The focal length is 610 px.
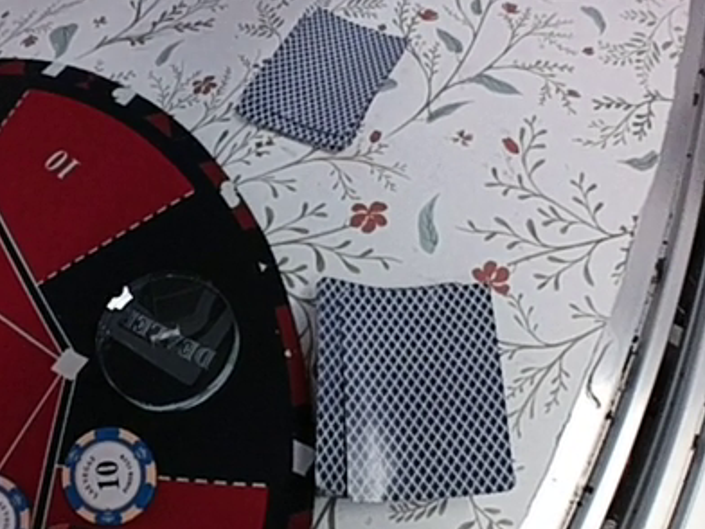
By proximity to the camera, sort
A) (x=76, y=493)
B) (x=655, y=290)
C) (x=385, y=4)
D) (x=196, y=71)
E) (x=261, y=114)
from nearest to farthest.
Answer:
(x=76, y=493) < (x=655, y=290) < (x=261, y=114) < (x=196, y=71) < (x=385, y=4)

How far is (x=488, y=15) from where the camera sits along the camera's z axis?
358 mm

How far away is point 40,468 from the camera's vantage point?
0.719ft

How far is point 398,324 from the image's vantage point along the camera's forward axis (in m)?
0.24

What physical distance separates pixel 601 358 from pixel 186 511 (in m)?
0.19

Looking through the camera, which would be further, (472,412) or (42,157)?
(42,157)

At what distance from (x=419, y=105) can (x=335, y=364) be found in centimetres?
15.6

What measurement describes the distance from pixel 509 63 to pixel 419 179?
0.342 feet

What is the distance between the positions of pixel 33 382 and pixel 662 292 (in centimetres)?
29.8

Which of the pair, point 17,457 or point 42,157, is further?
point 42,157

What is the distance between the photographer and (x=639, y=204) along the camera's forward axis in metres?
0.29

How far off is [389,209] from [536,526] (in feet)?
0.51

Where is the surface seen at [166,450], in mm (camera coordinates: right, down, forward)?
(-73, 74, 227)

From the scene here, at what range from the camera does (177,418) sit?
0.764 ft

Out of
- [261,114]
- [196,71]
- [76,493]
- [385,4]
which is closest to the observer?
[76,493]

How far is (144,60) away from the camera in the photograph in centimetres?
33.2

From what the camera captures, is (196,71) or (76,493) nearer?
(76,493)

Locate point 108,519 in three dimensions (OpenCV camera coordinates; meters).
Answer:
(-0.093, 0.098, 0.209)

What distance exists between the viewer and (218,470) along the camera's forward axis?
0.22 m

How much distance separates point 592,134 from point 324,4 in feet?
0.58

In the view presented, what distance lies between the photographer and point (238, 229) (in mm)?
275

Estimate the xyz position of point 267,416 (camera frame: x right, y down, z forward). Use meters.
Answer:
(-0.033, 0.060, 0.235)

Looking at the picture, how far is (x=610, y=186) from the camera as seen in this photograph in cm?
29.8
